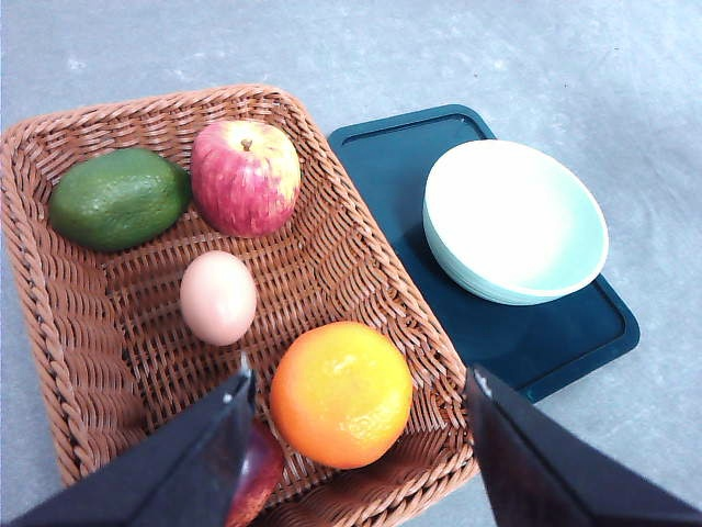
The real-world width of the egg is close to 4.3 cm.
Width-wise, the apple at (245,164) comes in at 6.7 cm.
The estimated width of the orange is 7.4 cm.
